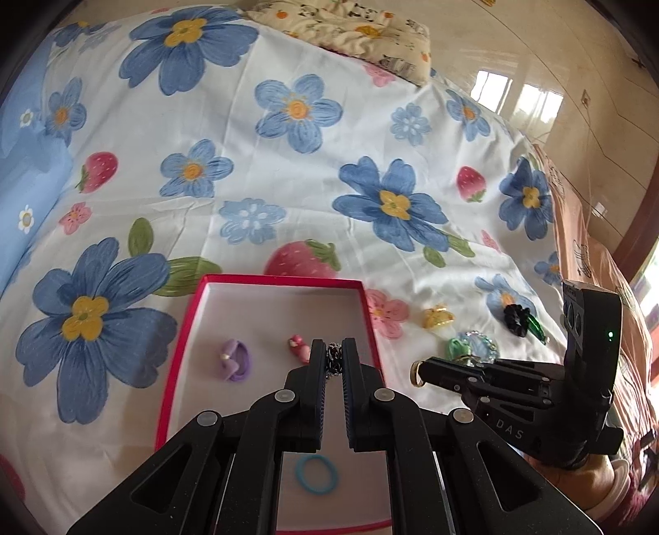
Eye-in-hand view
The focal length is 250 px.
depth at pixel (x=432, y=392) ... 26.7cm
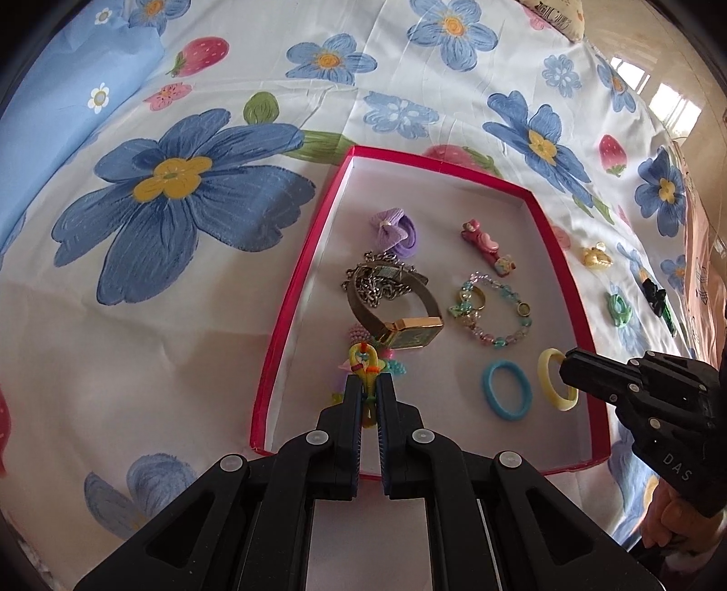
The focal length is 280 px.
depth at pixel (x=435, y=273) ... 20.9cm
